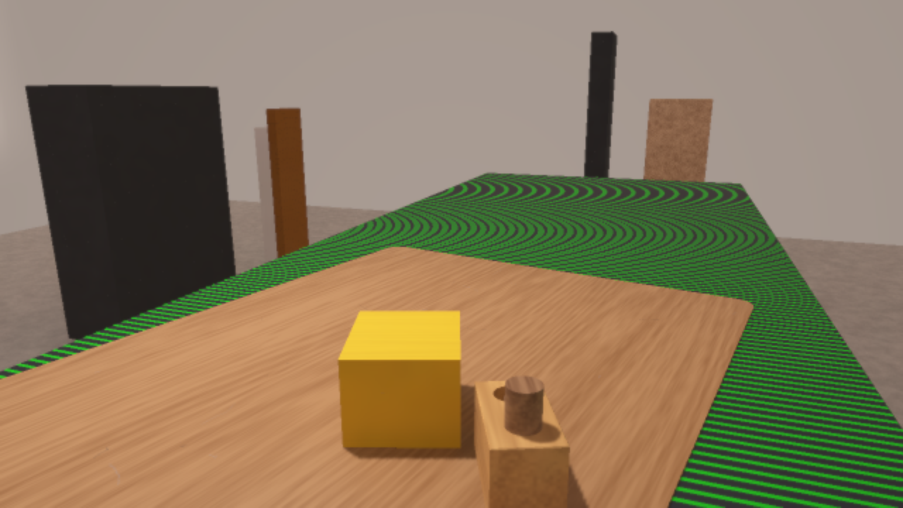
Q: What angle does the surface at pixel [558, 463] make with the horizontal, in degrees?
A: 90°
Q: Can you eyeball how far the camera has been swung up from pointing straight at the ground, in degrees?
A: 75°
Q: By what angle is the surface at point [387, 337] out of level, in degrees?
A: 0°
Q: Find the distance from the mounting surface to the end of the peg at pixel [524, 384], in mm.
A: 20mm
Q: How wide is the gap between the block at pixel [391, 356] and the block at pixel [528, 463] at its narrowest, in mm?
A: 7mm
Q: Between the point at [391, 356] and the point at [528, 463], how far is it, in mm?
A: 90mm
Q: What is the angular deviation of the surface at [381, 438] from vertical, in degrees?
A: 0°
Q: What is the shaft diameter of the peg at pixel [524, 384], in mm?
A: 17mm
